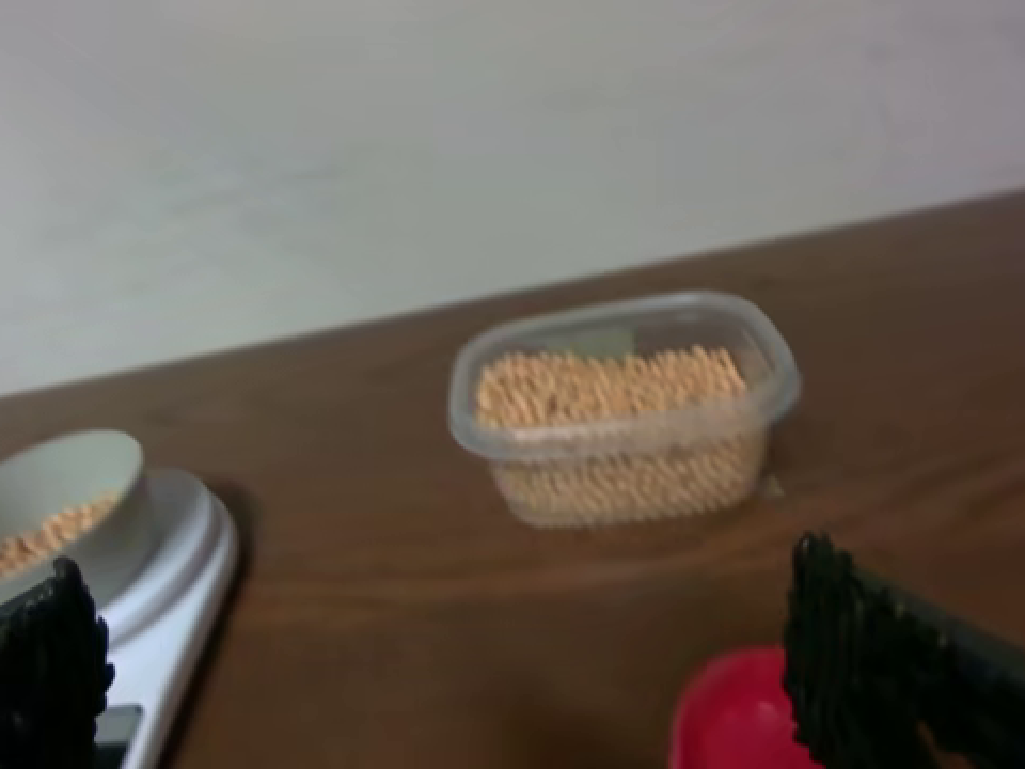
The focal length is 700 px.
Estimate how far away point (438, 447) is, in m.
0.448
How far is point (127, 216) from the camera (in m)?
0.611
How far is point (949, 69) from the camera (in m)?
0.517
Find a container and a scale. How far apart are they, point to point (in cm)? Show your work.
Container: at (658, 462), depth ~ 31.6 cm
Scale: at (161, 616), depth ~ 33.7 cm
Gap in the image plane ~ 24.8 cm
Depth gap = 33.7 - 31.6 = 2.1 cm
Straight-line distance = sqrt(gap in the image plane**2 + depth gap**2) = sqrt(24.8**2 + 2.1**2) = 24.9 cm
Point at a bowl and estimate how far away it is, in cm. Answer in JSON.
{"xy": [84, 466], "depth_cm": 39.5}
